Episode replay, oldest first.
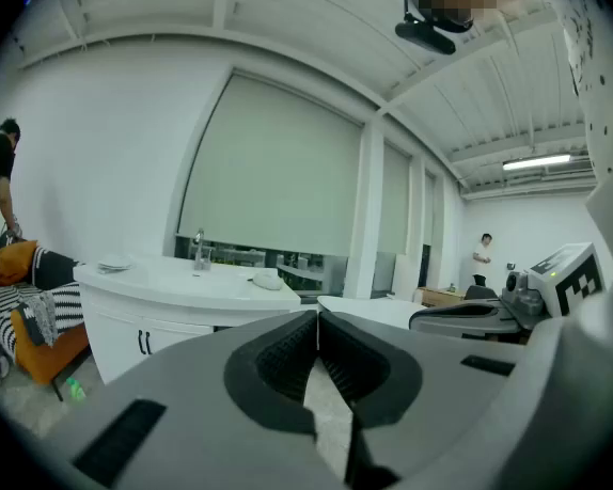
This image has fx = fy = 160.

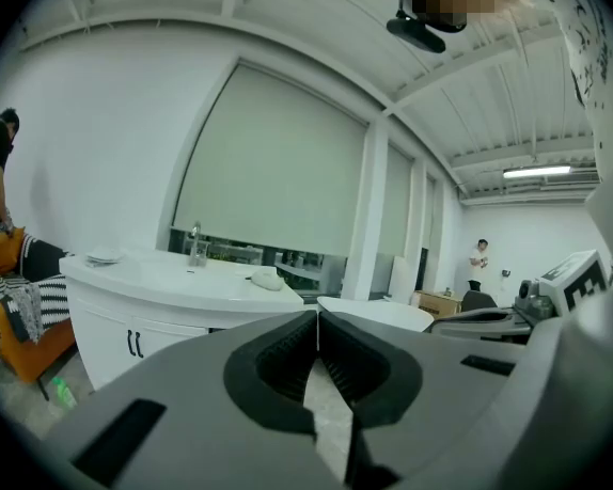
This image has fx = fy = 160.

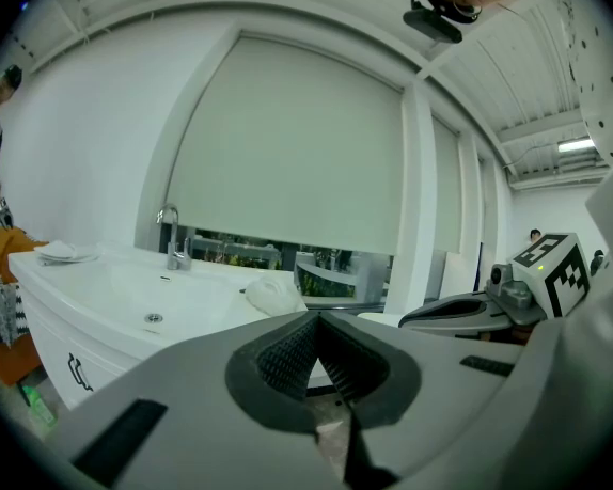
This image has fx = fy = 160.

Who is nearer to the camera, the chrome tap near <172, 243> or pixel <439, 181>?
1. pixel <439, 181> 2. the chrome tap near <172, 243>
2. the chrome tap near <172, 243>
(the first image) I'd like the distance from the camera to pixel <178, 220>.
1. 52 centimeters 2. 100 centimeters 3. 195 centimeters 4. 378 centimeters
2. 100 centimeters
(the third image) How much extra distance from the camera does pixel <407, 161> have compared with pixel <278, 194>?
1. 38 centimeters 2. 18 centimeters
2. 18 centimeters
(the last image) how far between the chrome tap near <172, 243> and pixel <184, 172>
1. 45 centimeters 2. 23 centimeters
1. 45 centimeters
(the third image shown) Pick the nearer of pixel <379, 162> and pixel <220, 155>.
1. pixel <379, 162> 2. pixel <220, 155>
2. pixel <220, 155>
